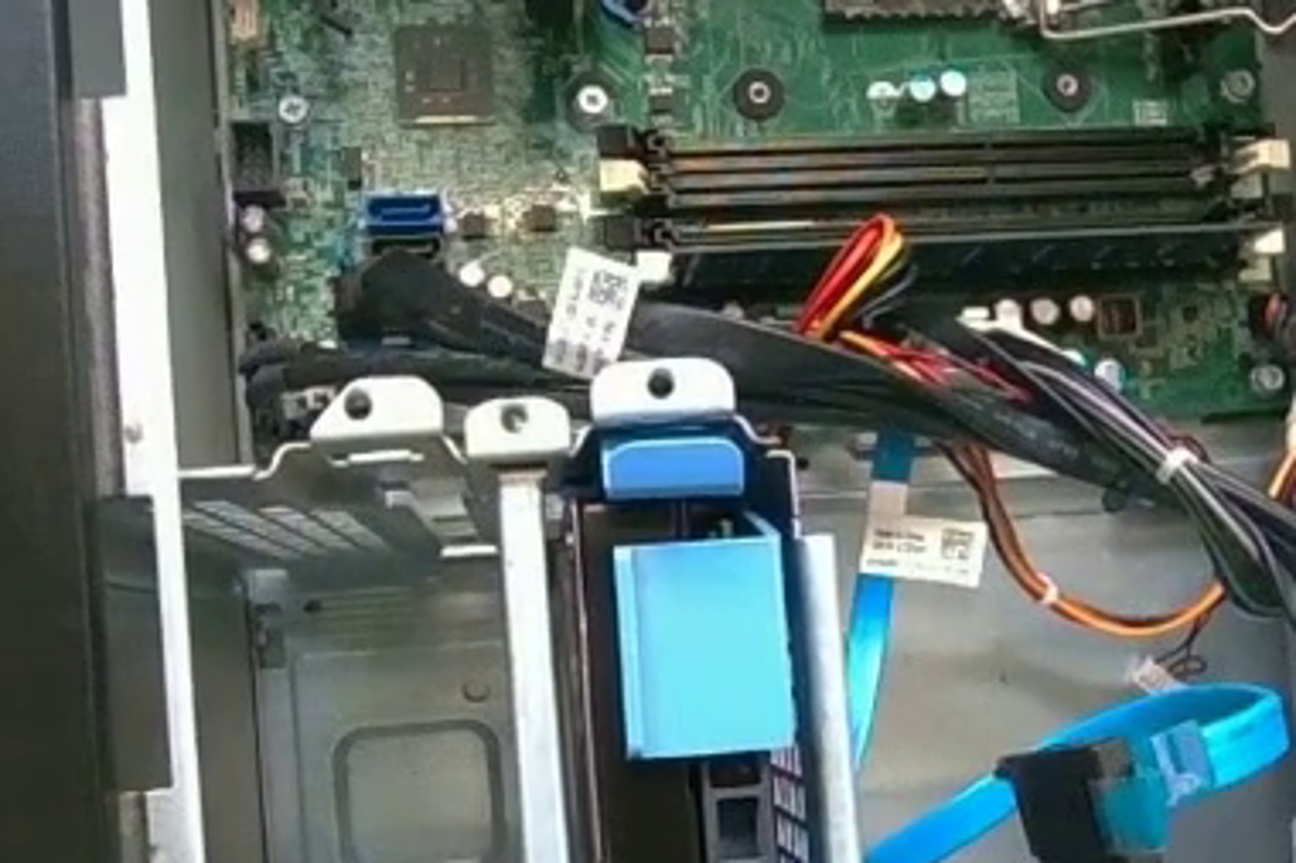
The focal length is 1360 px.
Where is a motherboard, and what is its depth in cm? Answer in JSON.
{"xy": [666, 11], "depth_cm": 31.2}
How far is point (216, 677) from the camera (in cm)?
26.9
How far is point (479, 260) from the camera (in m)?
0.303
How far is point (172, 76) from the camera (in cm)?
25.4
